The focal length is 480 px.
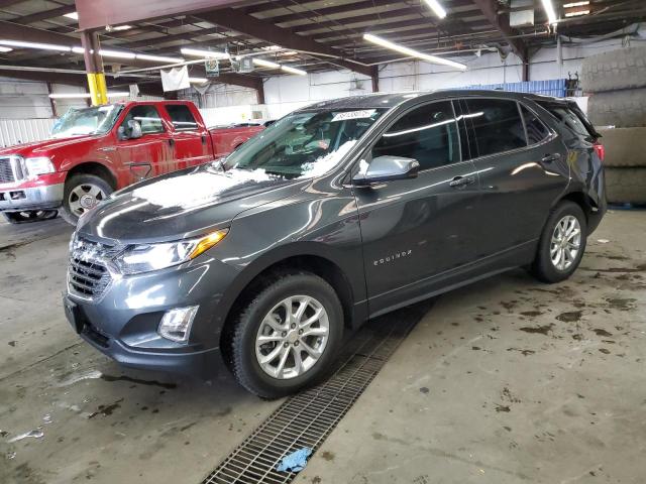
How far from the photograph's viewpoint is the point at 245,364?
2434mm

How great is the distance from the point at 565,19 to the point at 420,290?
43.6ft

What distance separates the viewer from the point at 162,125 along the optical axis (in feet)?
25.0

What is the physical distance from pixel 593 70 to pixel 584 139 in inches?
138

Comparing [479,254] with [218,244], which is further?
[479,254]

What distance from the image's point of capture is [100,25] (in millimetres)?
9852

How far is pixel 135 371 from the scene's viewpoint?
302 cm

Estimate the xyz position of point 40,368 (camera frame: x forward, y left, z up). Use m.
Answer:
(3.16, 1.85, -0.83)

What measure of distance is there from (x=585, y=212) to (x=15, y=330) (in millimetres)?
4825

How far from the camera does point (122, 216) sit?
2.62m

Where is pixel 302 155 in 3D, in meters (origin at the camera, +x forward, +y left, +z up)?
(3.11, 0.13, 0.56)

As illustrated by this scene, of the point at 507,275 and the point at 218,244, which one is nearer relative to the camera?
the point at 218,244

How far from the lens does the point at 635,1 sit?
13.0 metres

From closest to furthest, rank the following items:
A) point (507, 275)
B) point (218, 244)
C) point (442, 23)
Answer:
point (218, 244) < point (507, 275) < point (442, 23)

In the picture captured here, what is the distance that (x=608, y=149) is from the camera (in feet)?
22.3

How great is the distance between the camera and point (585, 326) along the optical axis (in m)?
3.34

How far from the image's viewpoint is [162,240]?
7.57ft

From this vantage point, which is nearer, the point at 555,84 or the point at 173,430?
the point at 173,430

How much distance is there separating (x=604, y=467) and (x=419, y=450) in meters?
0.76

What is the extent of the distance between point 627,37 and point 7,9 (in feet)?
61.8

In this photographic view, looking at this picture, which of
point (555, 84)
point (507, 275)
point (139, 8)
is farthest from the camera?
point (555, 84)

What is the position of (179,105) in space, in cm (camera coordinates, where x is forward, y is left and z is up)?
(793, 237, 225)

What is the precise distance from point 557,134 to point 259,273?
9.17 feet
